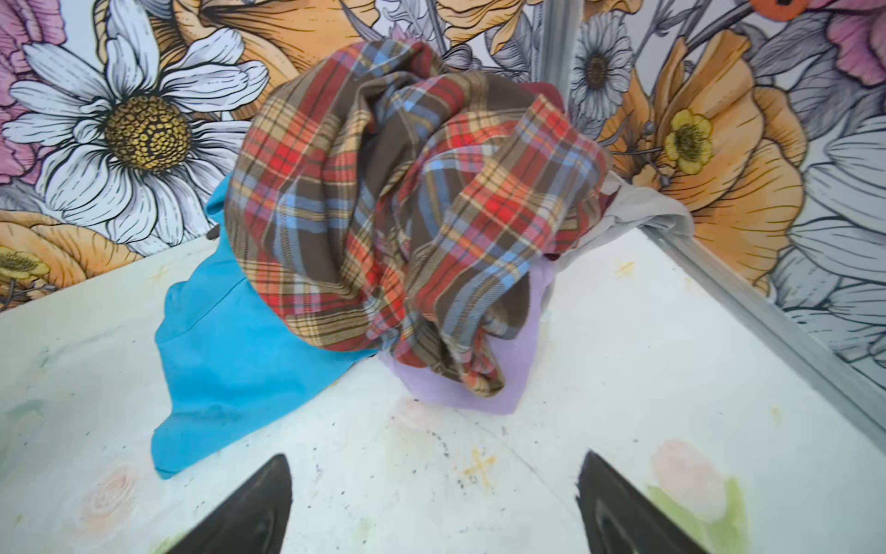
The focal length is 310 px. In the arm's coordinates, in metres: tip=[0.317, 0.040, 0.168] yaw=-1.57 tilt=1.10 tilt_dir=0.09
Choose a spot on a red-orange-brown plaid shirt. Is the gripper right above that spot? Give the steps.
Red-orange-brown plaid shirt: at (383, 216)
Where the gripper would land: (472, 505)
Gap right in the image ≈ -0.042 m
Gap up in the image ≈ 0.158 m
Image right, in the arm's axes = (cos(yaw), sin(yaw)) = (cos(-1.57), sin(-1.57)) = (0.001, -1.000)
Image up, in the arm's axes = (-sin(yaw), cos(yaw)) = (1.000, 0.001)
Move = gap right · image right + gap up · image up = -0.042 · (0.001, -1.000) + 0.158 · (1.000, 0.001) = (0.158, 0.042) m
Goal = tip + move = (0.317, 0.040) + (0.158, 0.042) = (0.475, 0.082) m
Distance to move = √(0.158² + 0.042²) = 0.163 m
Lined up (within 0.02 m)? 0.163 ≥ 0.02, so no
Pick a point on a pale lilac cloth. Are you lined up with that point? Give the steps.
Pale lilac cloth: at (515, 365)
Where the gripper would land: (472, 505)
Gap right in the image ≈ 0.042 m
Gap up in the image ≈ 0.083 m
Image right, in the arm's axes = (cos(yaw), sin(yaw)) = (cos(-1.57), sin(-1.57)) = (0.001, -1.000)
Image up, in the arm's axes = (-sin(yaw), cos(yaw)) = (1.000, 0.001)
Move = gap right · image right + gap up · image up = 0.042 · (0.001, -1.000) + 0.083 · (1.000, 0.001) = (0.083, -0.042) m
Goal = tip + move = (0.317, 0.040) + (0.083, -0.042) = (0.400, -0.002) m
Distance to move = √(0.083² + (-0.042)²) = 0.093 m
Lined up (within 0.02 m)? 0.093 ≥ 0.02, so no
